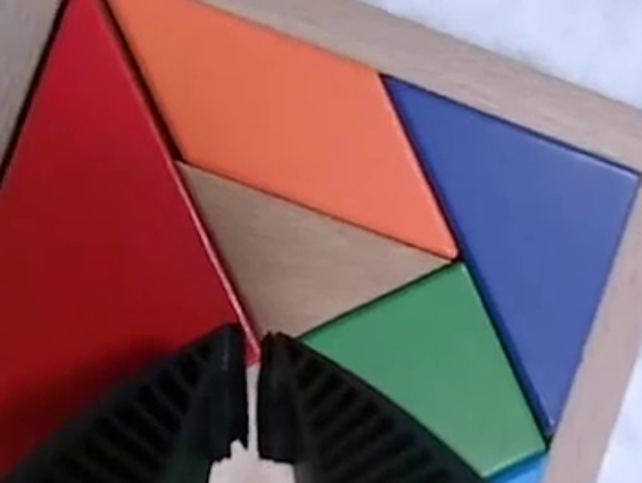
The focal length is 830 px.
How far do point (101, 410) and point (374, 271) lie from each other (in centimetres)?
5.1

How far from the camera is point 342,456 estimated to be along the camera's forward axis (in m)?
0.102

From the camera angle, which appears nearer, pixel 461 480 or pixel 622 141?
pixel 461 480

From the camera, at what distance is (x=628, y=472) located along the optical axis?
15.2 cm

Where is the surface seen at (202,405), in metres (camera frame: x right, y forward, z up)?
(-0.016, 0.112, -0.022)

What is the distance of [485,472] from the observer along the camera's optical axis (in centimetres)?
14.2

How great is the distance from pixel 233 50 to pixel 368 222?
0.036 m

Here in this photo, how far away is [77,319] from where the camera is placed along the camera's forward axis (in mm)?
132

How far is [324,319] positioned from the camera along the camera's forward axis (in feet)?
0.449

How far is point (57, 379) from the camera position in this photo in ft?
0.433

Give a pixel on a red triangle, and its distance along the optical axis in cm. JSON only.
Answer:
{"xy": [52, 266], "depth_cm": 13.1}

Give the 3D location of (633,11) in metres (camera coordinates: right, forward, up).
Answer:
(0.055, 0.152, 0.041)

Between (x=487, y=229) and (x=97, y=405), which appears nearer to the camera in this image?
(x=97, y=405)

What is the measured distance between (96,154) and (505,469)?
85mm

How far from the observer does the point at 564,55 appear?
15.0 cm

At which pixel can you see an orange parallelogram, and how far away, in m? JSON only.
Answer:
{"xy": [271, 110], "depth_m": 0.135}

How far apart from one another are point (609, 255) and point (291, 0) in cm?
6.8

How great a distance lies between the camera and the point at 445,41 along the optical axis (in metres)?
0.139
